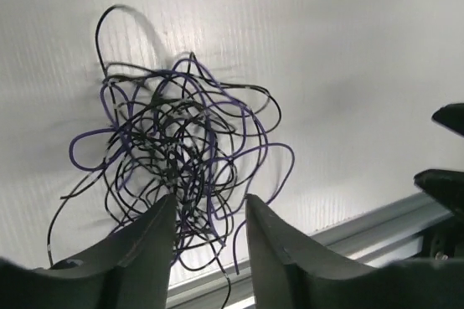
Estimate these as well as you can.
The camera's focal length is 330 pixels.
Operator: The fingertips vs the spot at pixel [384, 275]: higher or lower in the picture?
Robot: In the picture, the fingertips appear higher than the spot at pixel [384, 275].
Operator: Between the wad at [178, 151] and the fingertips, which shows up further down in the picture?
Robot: In the picture, the fingertips appear further down.
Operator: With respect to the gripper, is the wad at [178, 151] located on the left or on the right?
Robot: Left, judging by the image.
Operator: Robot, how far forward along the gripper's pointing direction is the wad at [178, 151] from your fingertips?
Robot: 59 mm.
